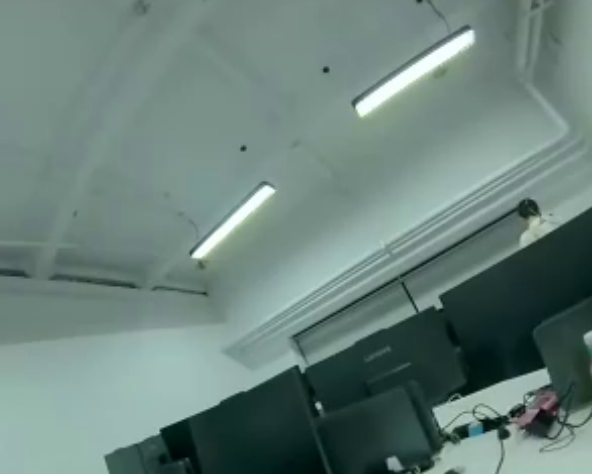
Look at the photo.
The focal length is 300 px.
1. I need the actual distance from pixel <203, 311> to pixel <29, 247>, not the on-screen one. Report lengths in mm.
~2455 millimetres
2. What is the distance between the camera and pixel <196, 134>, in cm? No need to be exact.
~279 centimetres
